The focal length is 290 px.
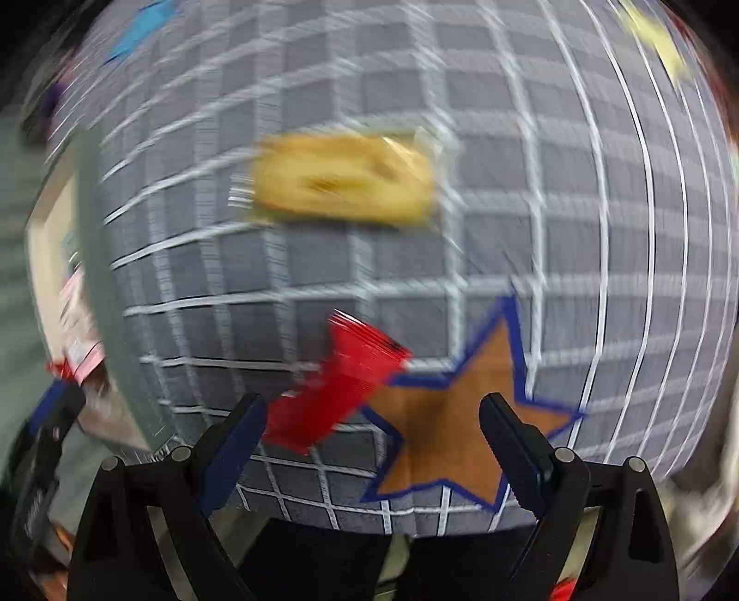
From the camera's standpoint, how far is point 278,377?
0.157m

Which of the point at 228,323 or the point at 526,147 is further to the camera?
the point at 228,323

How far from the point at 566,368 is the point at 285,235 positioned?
0.171 m

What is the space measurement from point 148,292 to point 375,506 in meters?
0.233

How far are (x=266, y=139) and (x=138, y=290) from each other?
14.4cm

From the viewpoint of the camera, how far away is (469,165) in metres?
0.113

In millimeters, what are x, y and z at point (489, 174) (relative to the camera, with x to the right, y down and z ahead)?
(54, -65, 113)

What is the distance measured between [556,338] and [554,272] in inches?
1.42

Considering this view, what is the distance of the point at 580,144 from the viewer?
0.097m

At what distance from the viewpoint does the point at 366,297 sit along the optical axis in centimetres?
13.8

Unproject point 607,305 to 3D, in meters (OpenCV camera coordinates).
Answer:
(0.131, -0.005, 0.120)

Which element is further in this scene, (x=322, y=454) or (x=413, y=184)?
(x=322, y=454)

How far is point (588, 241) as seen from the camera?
113mm

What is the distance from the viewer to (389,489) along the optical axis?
175 mm

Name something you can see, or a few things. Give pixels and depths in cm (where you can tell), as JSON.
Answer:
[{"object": "yellow snack", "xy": [344, 182], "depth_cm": 11.2}, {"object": "red packet", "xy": [337, 383]}]

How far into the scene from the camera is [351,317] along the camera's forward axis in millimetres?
141

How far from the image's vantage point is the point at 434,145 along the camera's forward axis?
11.2cm

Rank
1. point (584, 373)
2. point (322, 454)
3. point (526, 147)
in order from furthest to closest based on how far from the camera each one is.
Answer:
point (322, 454)
point (584, 373)
point (526, 147)
